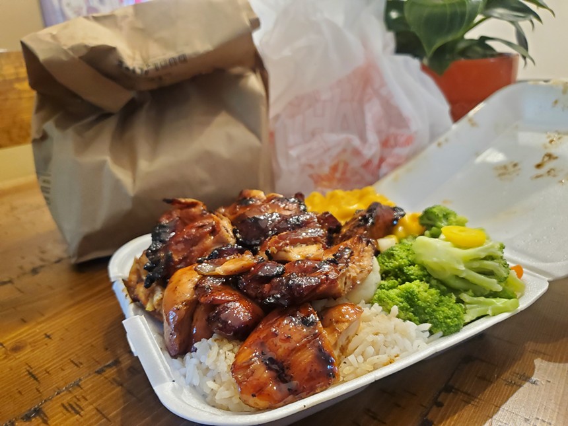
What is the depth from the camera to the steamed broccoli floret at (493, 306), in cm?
25.7
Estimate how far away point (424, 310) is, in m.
0.264
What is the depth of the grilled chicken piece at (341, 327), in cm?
23.8
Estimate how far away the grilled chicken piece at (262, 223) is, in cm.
33.7
